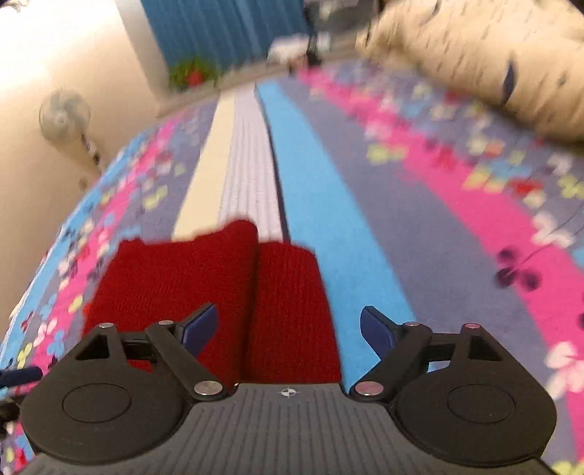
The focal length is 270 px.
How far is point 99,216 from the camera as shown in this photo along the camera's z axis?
2.120 ft

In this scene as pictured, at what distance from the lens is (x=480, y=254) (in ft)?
0.846

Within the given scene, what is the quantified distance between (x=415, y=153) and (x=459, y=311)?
33.9cm

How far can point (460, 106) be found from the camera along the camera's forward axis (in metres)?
0.597

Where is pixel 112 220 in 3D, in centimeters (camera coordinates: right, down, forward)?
(-45.3, -6.1, 59.3)

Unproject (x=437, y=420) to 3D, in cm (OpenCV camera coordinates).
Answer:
(3.1, 3.7, 4.2)

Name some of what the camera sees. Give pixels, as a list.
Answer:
- standing fan (63,117)

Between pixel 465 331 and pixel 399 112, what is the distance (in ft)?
2.304

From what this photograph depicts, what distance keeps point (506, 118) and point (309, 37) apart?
2099 millimetres

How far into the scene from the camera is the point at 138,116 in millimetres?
1681

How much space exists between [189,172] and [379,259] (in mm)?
537

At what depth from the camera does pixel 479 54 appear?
0.421 meters

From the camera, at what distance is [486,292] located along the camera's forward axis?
0.223m

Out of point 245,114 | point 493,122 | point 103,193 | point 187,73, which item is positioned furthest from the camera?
point 187,73

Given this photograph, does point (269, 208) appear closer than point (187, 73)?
Yes

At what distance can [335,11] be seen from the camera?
1.414 metres

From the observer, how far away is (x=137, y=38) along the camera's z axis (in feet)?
4.645

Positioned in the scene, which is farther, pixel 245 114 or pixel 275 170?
pixel 245 114
